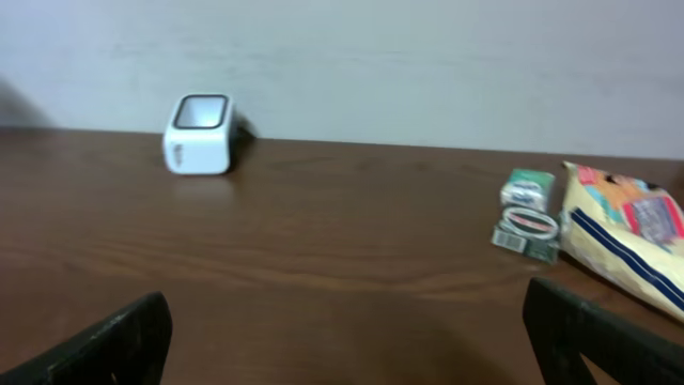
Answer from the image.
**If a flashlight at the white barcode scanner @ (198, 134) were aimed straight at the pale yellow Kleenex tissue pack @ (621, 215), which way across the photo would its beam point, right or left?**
right

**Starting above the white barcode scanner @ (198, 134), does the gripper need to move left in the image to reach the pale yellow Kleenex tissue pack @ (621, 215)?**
no

